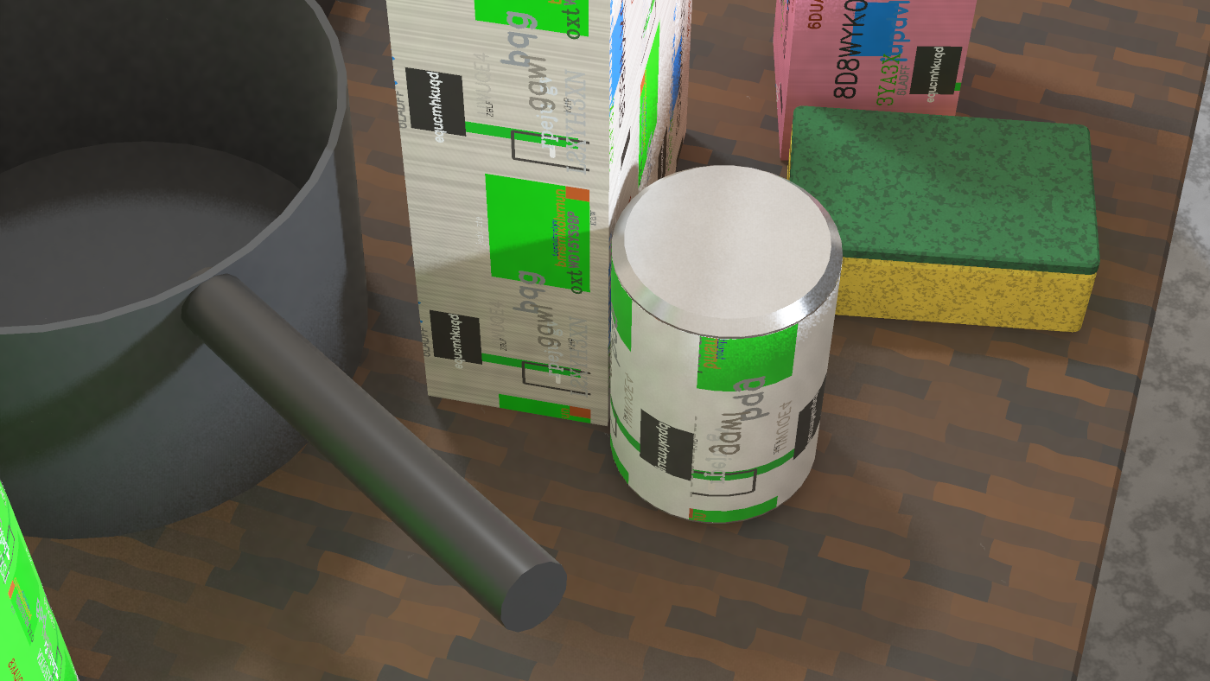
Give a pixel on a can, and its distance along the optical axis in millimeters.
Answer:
[720, 340], 625 millimeters

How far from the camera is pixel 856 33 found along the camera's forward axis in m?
0.77

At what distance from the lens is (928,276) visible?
29.30 inches

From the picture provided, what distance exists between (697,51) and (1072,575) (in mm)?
290

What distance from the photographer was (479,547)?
1.745 ft

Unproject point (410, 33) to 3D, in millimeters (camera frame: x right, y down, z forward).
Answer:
(-58, -92, 604)

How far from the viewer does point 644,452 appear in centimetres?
68.7

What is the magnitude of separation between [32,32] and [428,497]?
323 millimetres

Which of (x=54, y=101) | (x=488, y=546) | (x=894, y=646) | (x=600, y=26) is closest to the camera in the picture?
(x=488, y=546)

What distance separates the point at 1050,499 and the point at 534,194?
8.59 inches

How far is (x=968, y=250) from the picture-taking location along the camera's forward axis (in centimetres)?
73.6

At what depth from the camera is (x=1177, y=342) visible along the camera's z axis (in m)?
1.81

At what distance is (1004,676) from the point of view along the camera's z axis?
0.67 meters

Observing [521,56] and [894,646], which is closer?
[521,56]

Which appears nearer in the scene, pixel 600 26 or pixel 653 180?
pixel 600 26

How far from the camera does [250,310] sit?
2.012ft

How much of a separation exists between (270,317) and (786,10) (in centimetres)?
28.3

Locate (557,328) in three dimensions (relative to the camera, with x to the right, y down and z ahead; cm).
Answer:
(-1.6, -0.4, 69.6)
